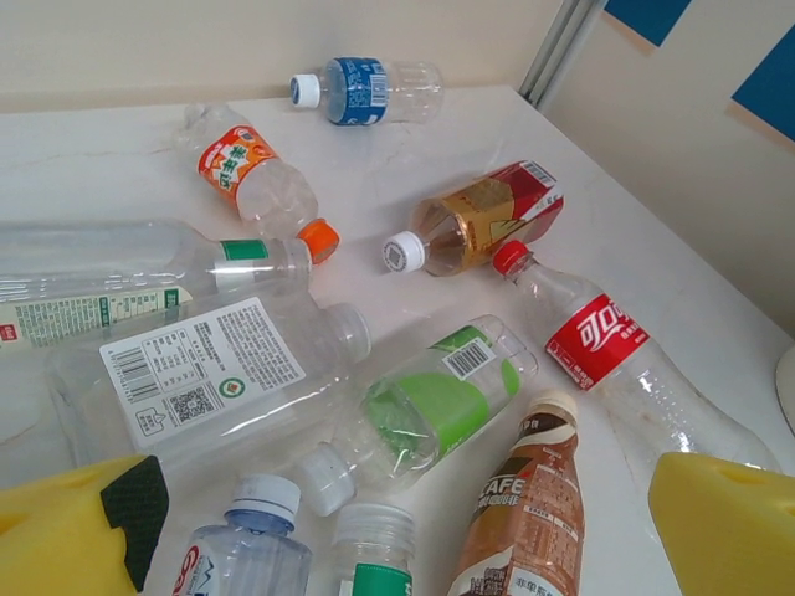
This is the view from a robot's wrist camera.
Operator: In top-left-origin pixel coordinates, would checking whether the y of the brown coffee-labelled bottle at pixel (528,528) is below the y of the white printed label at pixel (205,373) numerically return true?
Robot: No
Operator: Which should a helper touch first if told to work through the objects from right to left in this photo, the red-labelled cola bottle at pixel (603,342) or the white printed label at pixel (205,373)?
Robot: The red-labelled cola bottle
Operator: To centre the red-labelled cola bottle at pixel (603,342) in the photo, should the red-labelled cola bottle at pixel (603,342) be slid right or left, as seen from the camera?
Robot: Left
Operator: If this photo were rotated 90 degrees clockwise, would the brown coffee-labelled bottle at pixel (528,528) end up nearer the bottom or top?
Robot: Bottom
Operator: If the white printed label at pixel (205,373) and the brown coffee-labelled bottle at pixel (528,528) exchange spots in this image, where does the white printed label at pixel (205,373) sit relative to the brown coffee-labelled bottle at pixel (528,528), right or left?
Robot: Right
